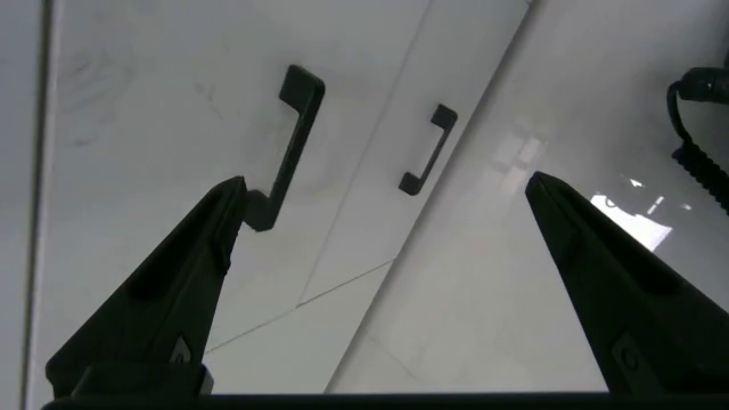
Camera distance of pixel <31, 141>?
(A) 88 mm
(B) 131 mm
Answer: B
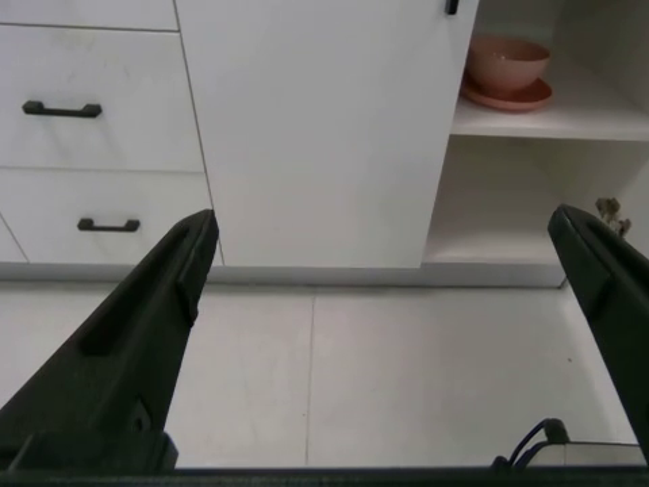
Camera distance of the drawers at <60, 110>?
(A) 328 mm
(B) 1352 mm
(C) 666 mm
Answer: C
